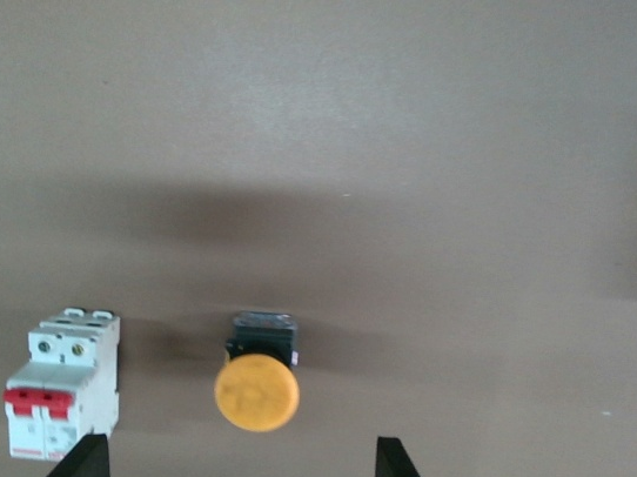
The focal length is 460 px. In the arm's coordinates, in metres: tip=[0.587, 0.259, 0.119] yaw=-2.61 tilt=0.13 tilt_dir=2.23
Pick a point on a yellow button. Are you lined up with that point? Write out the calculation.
Yellow button: at (256, 390)
Going straight down, the gripper lands at: (250, 388)
Gap right in the image: about 0.003 m
Gap up in the image: about -0.001 m
Image right, in the arm's axes = (cos(yaw), sin(yaw)) = (cos(-2.61), sin(-2.61)) = (-0.862, -0.507)
Image up, in the arm's axes = (-sin(yaw), cos(yaw)) = (0.507, -0.862)
Move = gap right * image right + gap up * image up = 0.003 * (-0.862, -0.507) + (-0.001) * (0.507, -0.862) = (-0.003, -0.001) m
New position = tip + move = (0.587, 0.259) + (-0.003, -0.001) = (0.584, 0.258) m
Distance to move = sqrt((-0.003)^2 + (-0.001)^2) = 0.003 m
Lined up (within 0.02 m)? 0.003 < 0.02, so yes
